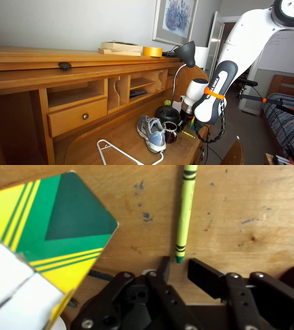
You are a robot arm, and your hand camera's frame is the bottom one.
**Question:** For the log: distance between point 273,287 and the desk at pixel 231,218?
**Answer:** 2.3 inches

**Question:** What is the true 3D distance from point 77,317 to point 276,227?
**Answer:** 6.1 inches

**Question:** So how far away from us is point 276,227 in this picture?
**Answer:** 5.3 inches

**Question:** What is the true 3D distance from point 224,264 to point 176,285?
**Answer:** 3.1 inches

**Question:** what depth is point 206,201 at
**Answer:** 5.2 inches

